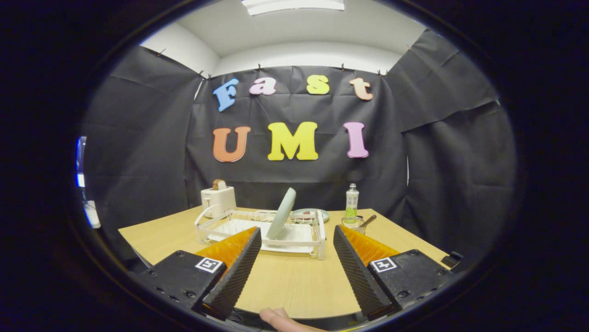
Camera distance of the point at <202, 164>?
approximately 969 mm
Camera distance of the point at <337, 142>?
approximately 991 mm
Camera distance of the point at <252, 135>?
approximately 1012 mm
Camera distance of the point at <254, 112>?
approximately 1022 mm
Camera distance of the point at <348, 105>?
approximately 1004 mm
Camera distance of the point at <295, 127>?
approximately 1014 mm
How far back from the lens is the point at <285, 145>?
approximately 1009 mm
